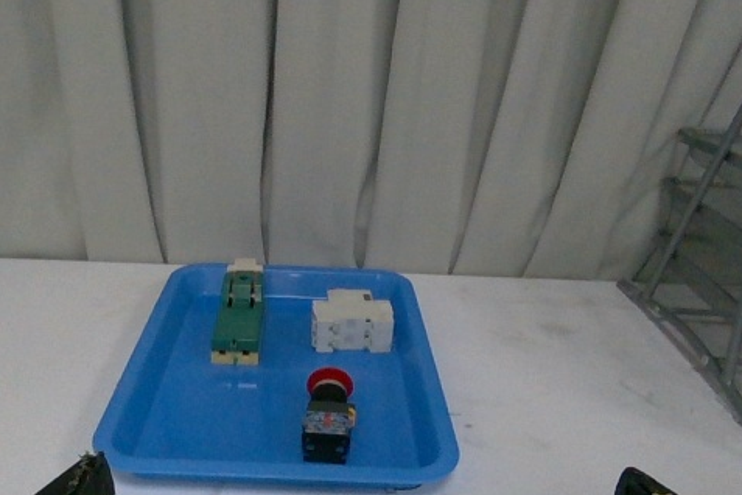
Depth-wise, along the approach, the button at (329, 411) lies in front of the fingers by 0.298 meters.
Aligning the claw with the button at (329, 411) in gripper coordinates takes 0.016 meters right and 0.217 meters down.
